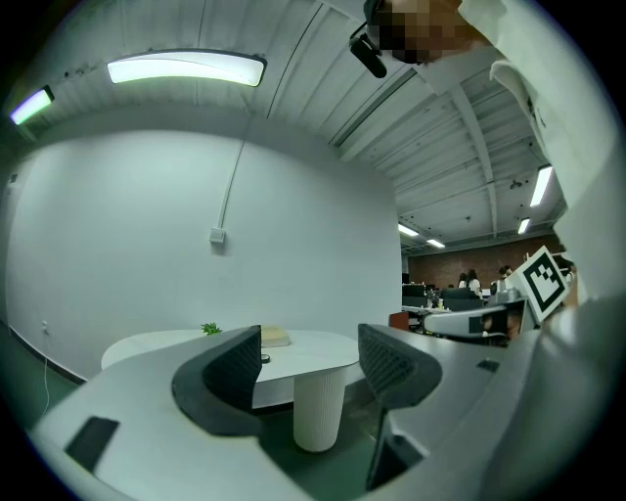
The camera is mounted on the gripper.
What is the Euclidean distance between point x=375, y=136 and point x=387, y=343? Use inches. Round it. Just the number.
67

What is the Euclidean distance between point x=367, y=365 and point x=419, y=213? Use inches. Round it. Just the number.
148

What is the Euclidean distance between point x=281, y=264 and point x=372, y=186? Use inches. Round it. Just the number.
59

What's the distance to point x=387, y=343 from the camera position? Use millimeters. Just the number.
64

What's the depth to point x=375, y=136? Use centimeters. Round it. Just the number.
115

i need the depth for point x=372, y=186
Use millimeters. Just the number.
1699

